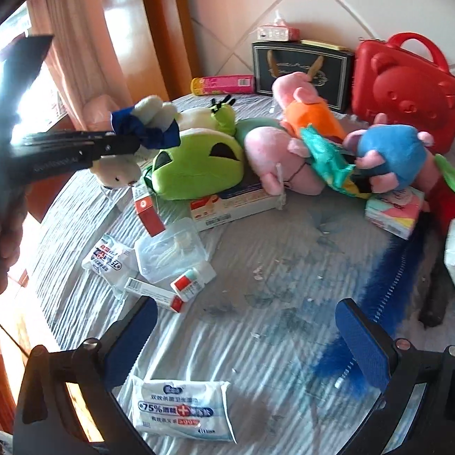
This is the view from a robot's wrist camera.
Which horizontal direction in the frame leads the blue feather duster to the green frog plush at (199, 165)?
(A) right (B) left
Answer:
B
Can you tell me if the black bag at (302, 67) is right or left of the bunny in this shot?
(A) right (B) left
Answer:
A
Seen from the wrist camera, is moving the blue-clad pig plush at (392, 154) toward the green frog plush at (199, 165) a move to the right or to the left?
(A) left (B) right
Answer:
A
